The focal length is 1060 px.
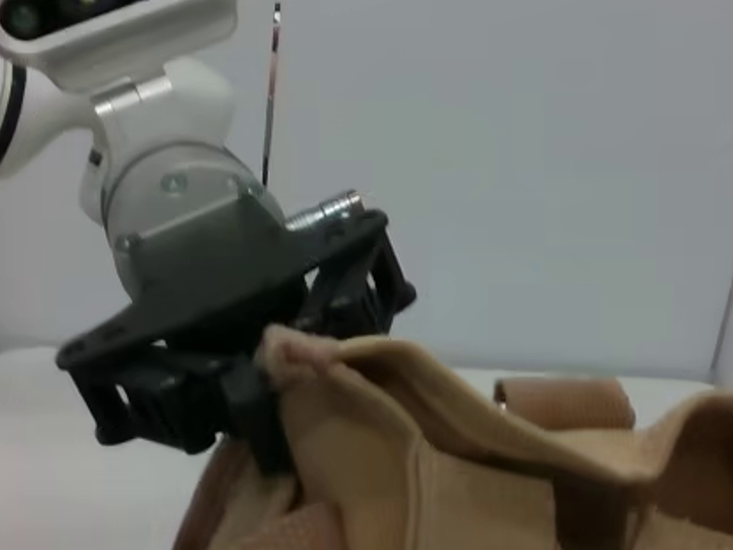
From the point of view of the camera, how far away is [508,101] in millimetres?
818

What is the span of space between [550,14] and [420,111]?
0.401 feet

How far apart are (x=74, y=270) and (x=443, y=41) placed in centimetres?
32.6

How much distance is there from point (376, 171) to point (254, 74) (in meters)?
0.12

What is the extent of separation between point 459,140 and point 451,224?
2.76 inches

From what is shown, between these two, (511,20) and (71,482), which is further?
(511,20)

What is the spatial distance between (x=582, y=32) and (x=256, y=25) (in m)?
0.24

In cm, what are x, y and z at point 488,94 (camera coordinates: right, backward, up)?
(9.4, -81.5, 13.9)

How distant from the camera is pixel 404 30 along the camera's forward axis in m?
0.79

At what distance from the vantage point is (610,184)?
2.802 ft

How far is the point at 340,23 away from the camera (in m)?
0.78

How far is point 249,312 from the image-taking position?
31.9 centimetres

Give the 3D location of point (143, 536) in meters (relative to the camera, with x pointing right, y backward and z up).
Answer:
(-0.128, -0.637, -0.152)

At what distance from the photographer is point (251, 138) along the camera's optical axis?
81.1 cm

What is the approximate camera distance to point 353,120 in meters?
0.81

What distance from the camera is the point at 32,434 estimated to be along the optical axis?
28.63 inches

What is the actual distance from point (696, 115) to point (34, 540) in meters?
0.57

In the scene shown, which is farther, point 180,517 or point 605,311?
point 605,311

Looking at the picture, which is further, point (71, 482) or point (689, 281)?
point (689, 281)

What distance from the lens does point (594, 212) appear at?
2.827 feet

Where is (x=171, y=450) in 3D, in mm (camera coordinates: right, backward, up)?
(-128, -724, -116)
